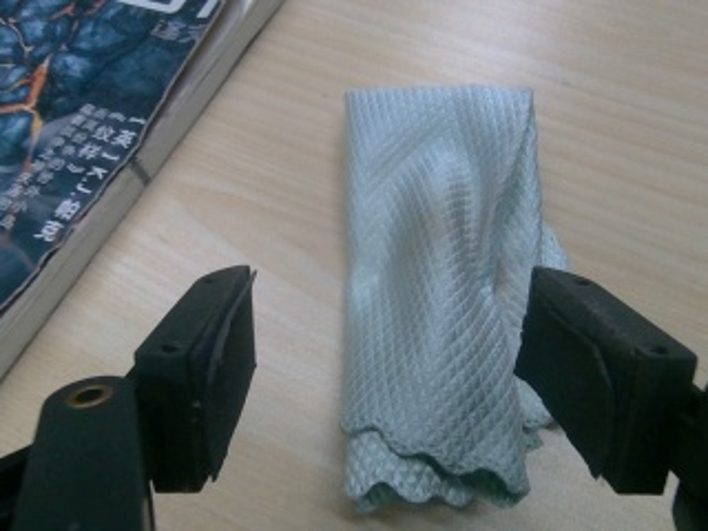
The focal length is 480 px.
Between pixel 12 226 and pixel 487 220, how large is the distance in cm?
15.7

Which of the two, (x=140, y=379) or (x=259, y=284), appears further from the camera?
(x=259, y=284)

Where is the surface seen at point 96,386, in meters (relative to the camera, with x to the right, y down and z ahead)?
(-0.035, 0.017, 0.065)

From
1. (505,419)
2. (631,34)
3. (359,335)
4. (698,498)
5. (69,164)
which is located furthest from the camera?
(631,34)

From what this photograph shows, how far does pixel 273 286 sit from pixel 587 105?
0.493ft

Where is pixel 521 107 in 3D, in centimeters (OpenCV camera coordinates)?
(6.1, -5.7, 17.5)

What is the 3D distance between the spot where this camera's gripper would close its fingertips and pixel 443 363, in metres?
0.034

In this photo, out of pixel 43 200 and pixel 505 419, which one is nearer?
pixel 505 419

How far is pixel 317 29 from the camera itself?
21.9 cm

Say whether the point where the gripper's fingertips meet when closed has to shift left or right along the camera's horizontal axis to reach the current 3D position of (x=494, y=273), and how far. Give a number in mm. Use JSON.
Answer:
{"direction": "right", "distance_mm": 37}

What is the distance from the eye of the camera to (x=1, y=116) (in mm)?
180

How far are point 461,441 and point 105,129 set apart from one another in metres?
0.164

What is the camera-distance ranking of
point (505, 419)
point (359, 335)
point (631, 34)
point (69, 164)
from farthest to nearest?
point (631, 34) → point (69, 164) → point (359, 335) → point (505, 419)

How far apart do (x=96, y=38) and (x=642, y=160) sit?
228 mm

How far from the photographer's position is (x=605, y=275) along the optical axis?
166mm

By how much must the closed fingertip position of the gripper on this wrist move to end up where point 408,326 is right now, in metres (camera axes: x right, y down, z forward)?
(0.009, 0.011, 0.029)

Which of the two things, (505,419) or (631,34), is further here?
(631,34)

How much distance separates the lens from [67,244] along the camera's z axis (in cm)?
15.5

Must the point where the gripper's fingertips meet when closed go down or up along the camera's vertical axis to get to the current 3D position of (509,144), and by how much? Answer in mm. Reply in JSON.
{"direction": "up", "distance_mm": 48}

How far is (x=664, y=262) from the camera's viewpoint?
16.9cm

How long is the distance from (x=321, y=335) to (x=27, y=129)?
0.447 feet

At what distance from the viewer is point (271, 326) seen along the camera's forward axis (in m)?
0.154

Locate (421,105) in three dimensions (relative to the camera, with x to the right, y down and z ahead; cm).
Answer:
(2.5, -6.0, 18.1)

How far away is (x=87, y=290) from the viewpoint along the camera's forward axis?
158 mm

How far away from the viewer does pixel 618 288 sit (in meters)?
0.164

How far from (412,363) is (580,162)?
11.1 centimetres

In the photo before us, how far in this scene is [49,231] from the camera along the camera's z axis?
157 millimetres
